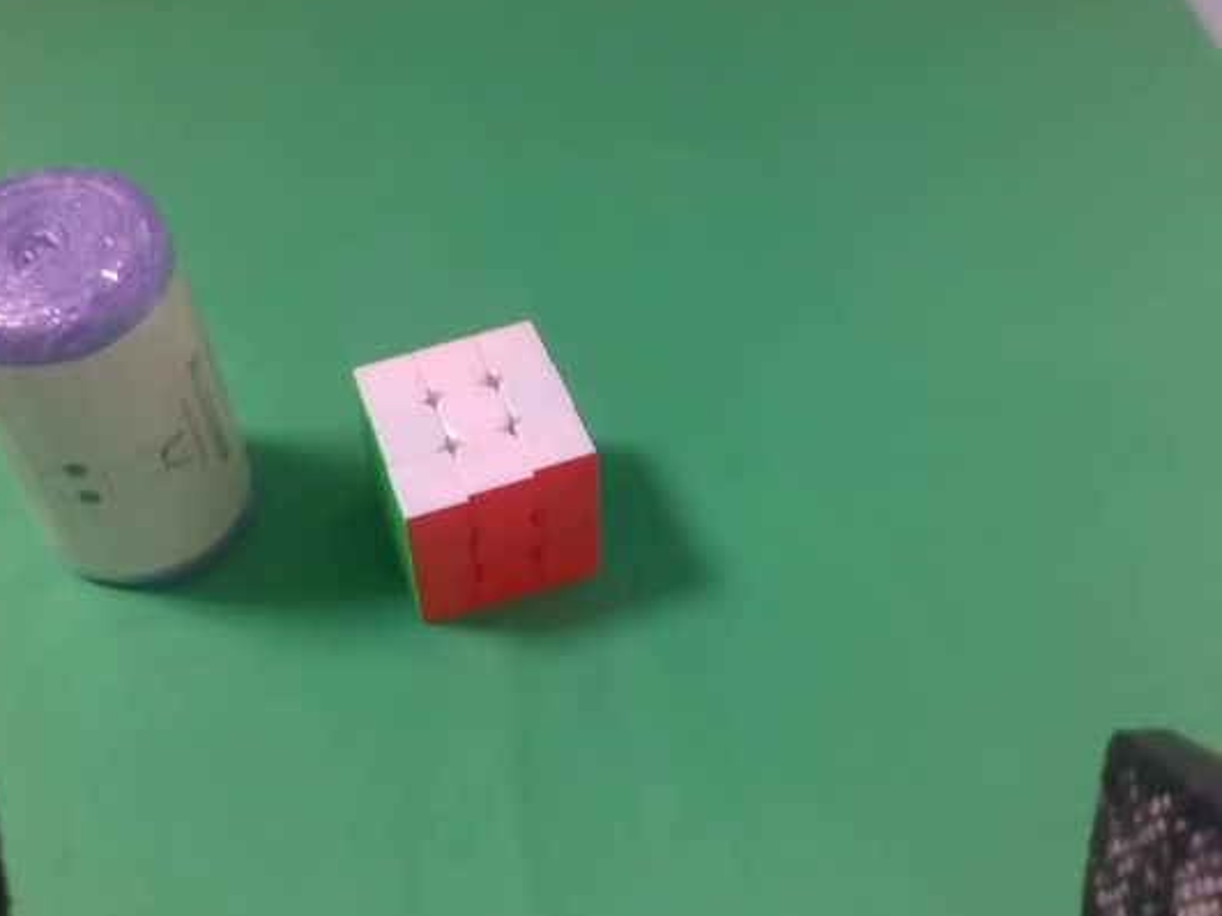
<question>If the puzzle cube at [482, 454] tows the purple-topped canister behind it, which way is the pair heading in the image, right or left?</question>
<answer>Right.</answer>
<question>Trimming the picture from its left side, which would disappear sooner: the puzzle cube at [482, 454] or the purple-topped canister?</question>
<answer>The purple-topped canister.</answer>
